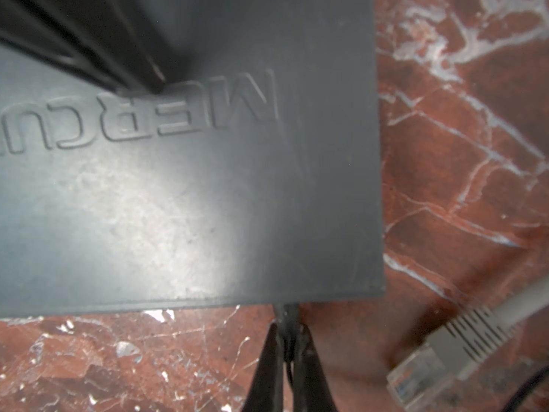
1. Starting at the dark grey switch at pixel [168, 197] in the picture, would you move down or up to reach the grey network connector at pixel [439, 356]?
down
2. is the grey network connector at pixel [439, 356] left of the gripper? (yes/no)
no
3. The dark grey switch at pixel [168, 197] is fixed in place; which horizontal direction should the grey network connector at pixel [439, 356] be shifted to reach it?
left
